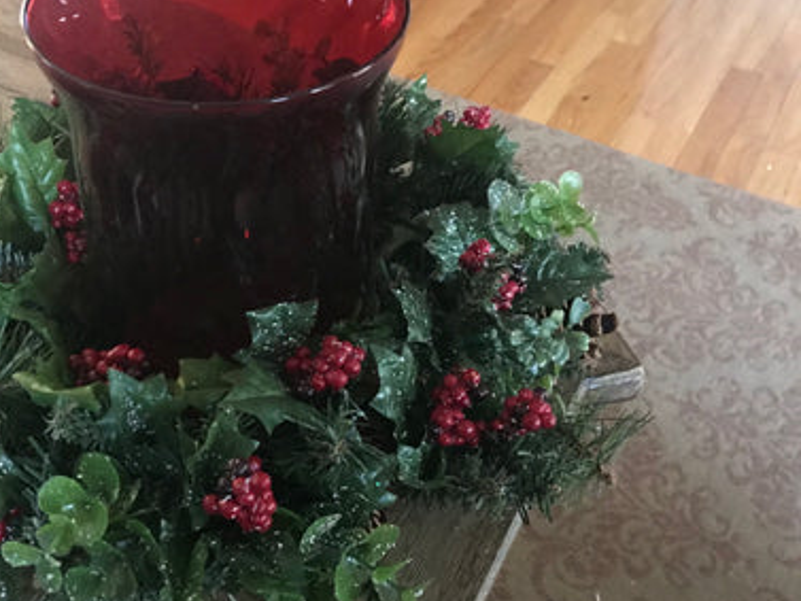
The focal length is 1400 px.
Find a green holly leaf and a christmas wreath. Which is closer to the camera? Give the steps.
Green holly leaf: at (30, 179), depth ≈ 71.1 cm
Christmas wreath: at (234, 425), depth ≈ 59.9 cm
Depths: 59.9 < 71.1
Answer: christmas wreath
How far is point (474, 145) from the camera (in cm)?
71.9
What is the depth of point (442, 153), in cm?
72.9
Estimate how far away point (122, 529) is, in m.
0.609
